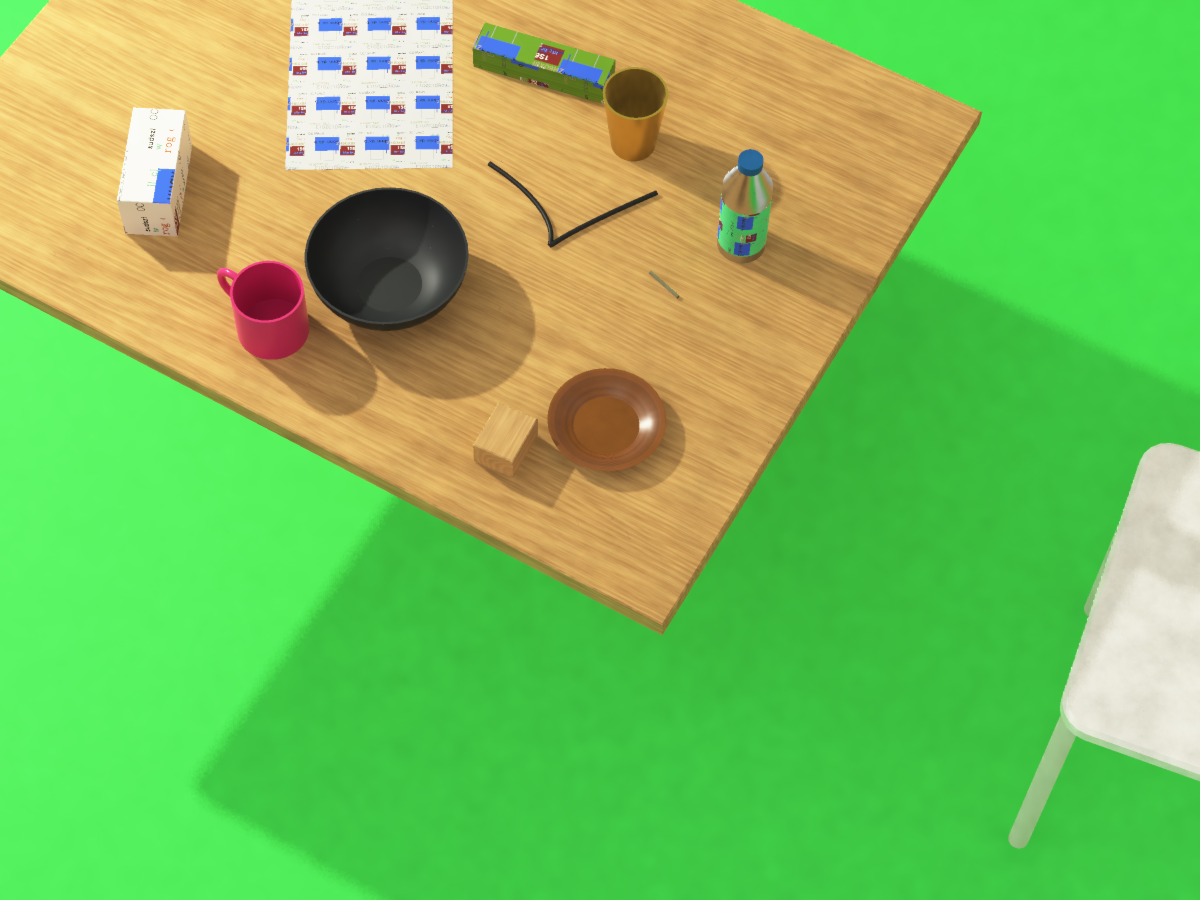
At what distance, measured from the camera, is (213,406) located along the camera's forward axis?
3.915 meters

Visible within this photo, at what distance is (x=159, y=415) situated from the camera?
3906 millimetres

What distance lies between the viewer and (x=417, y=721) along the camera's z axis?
366.9 cm

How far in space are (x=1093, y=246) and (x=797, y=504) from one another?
67.2 cm

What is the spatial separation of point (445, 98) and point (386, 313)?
33.4 cm

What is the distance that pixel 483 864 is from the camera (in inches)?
140.43

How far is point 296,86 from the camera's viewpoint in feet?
10.885

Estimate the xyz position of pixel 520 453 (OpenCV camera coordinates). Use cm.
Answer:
(-9.3, 0.4, 302.8)

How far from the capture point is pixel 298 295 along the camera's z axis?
311.9 centimetres

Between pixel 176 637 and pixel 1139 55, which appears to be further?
pixel 1139 55

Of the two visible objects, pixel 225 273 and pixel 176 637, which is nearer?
pixel 225 273

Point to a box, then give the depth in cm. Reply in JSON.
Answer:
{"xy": [155, 172], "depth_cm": 316.1}

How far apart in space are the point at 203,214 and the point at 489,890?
1.014 metres

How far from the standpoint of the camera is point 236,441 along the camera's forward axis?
3.886m

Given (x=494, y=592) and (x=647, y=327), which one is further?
(x=494, y=592)

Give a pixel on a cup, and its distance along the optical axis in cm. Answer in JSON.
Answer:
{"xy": [634, 111], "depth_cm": 327.2}

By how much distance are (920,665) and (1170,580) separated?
1.750 ft

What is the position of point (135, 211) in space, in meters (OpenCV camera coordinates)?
(-0.566, -0.291, 3.158)

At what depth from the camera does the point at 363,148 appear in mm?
3272
